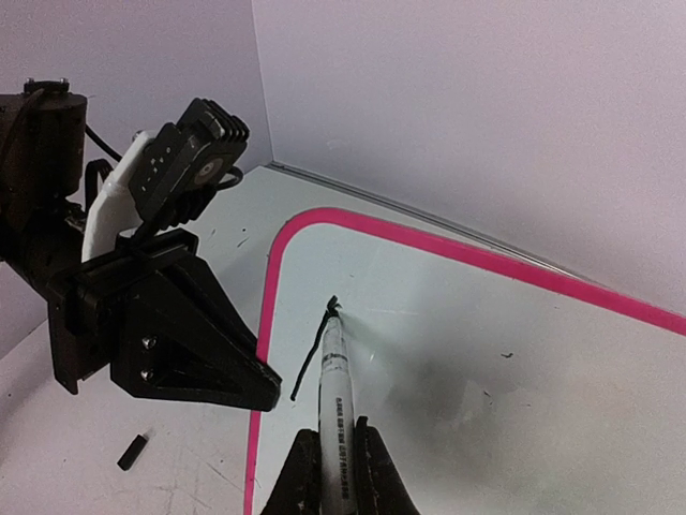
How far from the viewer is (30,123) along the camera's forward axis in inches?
5.15

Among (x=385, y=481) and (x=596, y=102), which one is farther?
(x=596, y=102)

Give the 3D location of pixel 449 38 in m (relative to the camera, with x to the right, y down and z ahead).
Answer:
(0.151, -0.290, 0.411)

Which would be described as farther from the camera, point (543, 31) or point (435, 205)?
point (435, 205)

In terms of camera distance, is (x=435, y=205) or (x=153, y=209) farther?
(x=435, y=205)

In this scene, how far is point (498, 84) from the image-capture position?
0.41 m

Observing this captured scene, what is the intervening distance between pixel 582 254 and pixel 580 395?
18.21 inches

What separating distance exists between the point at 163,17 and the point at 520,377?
0.64 metres

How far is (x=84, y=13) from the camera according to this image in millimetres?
350

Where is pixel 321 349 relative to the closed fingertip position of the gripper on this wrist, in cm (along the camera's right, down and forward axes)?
(-0.8, -1.6, 4.7)

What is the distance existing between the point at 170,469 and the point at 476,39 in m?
0.60

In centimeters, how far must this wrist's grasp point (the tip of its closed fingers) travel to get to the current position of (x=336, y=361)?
2.5

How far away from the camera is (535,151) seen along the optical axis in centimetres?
43.0

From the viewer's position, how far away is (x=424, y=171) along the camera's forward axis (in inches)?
22.45

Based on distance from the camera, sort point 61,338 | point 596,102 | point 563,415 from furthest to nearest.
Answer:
point 596,102
point 61,338
point 563,415

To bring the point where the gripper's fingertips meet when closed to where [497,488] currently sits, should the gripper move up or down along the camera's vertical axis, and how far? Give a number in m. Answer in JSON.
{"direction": "down", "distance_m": 0.038}

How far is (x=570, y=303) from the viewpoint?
3.73 inches

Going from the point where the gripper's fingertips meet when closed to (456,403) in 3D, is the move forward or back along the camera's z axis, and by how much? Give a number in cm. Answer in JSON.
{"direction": "forward", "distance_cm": 2.3}

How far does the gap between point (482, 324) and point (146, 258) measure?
0.485ft

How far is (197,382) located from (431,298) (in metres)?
0.12

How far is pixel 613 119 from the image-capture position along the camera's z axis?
13.11 inches

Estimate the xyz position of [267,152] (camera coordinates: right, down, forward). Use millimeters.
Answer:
(-150, -236, 791)

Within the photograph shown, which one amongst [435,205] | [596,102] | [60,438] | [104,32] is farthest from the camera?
[435,205]

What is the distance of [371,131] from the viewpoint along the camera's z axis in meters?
0.59

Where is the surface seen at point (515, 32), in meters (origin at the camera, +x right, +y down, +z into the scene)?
(0.217, -0.272, 0.352)

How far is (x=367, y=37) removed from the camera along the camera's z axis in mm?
486

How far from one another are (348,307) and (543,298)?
66mm
